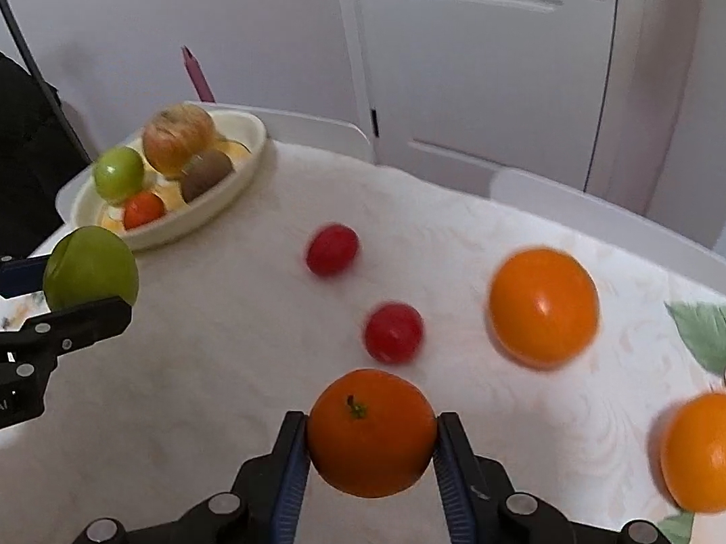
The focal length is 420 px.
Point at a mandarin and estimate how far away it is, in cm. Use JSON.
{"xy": [372, 442], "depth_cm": 10.0}
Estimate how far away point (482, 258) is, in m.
0.25
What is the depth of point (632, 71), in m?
0.72
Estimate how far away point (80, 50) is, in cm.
54.8
